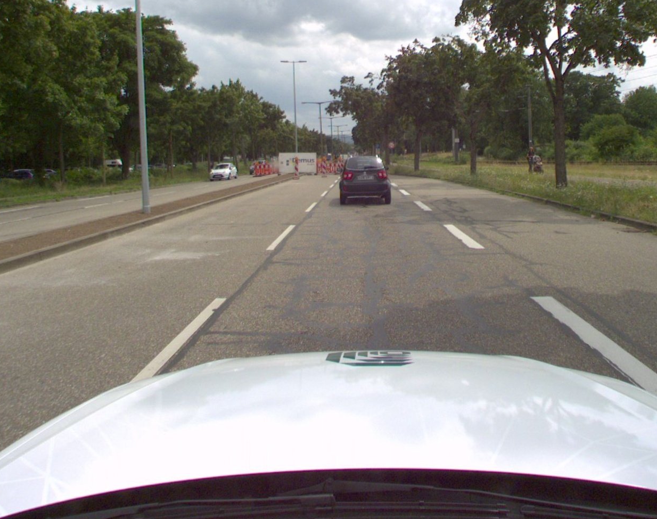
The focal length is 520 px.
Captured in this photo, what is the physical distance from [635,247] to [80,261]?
8749 millimetres

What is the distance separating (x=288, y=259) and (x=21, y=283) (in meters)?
3.43

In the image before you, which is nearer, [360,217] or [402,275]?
[402,275]

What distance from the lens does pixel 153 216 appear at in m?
13.2

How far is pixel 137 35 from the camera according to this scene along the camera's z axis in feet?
43.1

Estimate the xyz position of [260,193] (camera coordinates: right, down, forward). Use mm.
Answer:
(-2983, -2927, 23027)

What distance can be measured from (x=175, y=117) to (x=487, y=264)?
36352 mm

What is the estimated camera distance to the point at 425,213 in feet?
45.1

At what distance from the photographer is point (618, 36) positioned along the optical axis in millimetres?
13697

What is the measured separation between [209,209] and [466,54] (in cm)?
1682

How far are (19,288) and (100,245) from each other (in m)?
3.10

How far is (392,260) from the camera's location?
766 centimetres

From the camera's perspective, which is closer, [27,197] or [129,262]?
[129,262]

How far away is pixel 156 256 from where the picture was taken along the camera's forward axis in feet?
28.2

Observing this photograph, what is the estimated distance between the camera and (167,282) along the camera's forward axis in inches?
269

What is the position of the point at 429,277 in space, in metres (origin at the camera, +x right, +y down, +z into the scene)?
(1.28, 0.21, 6.53)

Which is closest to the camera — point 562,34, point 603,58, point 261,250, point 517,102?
point 261,250

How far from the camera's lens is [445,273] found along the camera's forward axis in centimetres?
676

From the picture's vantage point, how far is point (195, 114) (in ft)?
134

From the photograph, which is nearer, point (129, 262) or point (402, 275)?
point (402, 275)

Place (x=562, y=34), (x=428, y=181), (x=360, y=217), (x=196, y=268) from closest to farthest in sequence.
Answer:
(x=196, y=268)
(x=360, y=217)
(x=562, y=34)
(x=428, y=181)

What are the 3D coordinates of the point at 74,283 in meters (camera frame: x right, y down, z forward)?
(-3.15, 0.25, 6.89)

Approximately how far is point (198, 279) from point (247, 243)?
269 centimetres
